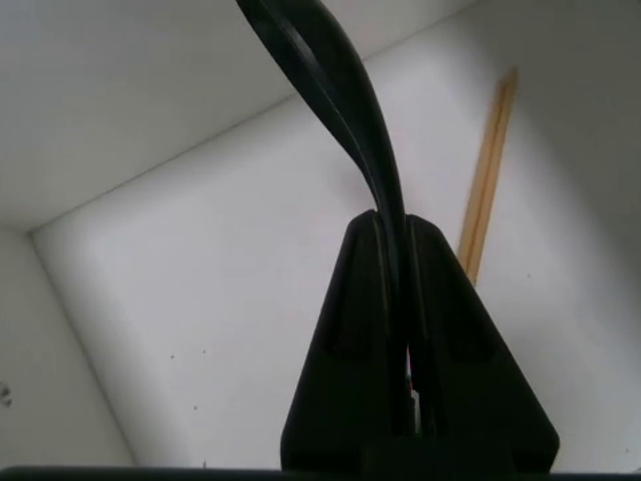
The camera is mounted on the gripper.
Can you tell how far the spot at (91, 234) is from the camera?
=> 272 mm.
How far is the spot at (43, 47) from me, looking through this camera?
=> 159 mm.
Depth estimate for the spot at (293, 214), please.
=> 269 mm.
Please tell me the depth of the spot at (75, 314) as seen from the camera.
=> 262 mm.
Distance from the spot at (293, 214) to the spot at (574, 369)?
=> 190 mm.
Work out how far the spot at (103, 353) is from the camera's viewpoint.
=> 258 mm.
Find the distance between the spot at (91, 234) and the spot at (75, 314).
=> 47 mm.
